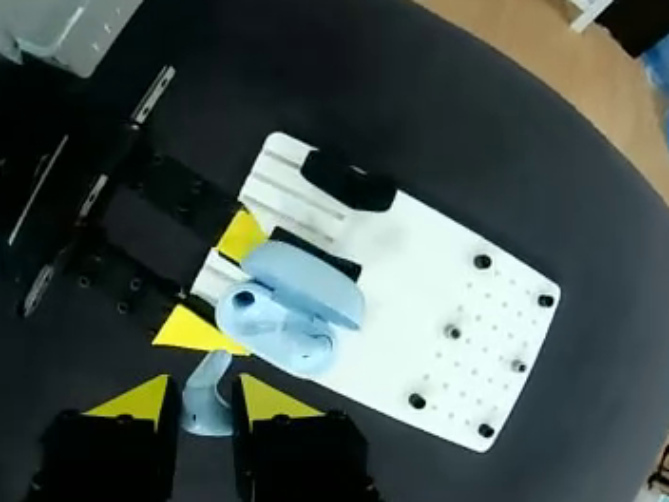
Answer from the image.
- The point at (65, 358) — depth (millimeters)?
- Around 269mm
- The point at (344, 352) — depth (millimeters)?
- Around 299mm
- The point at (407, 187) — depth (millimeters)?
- Around 321mm
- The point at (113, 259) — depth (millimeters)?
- Around 147mm
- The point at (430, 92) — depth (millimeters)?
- Around 331mm
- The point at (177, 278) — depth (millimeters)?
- Around 288mm
